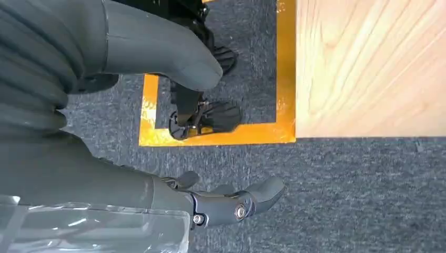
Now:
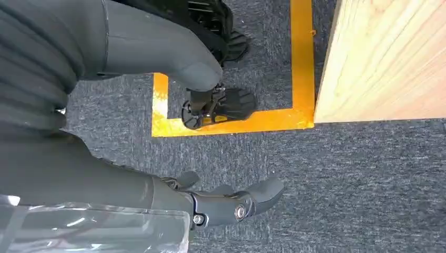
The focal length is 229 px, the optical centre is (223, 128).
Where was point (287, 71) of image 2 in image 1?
[272, 87]
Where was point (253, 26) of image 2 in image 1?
[241, 42]
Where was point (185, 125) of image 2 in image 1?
[172, 135]
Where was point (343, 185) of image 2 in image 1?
[322, 199]
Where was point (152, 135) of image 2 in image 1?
[139, 144]
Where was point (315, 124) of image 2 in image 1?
[296, 138]
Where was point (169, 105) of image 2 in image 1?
[157, 115]
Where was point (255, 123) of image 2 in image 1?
[240, 135]
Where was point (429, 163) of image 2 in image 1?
[402, 179]
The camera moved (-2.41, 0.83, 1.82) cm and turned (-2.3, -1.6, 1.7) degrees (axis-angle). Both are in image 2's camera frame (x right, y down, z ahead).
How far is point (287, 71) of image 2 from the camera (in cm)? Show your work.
Match in image 1: (272, 87)
Lens distortion: small
With the camera's turn undone = (272, 87) rotated by (2.3, 1.6, -1.7) degrees = (278, 76)
Disparity in x = 278 - 287 = -9 px, too small to triangulate
Depth by eye ≈ 67.6 cm
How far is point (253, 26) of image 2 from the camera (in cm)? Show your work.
Match in image 1: (241, 42)
Lens distortion: small
With the camera's turn undone = (241, 42) rotated by (2.3, 1.6, -1.7) degrees = (245, 31)
Disparity in x = 245 - 253 = -8 px, too small to triangulate
Depth by eye ≈ 72.9 cm
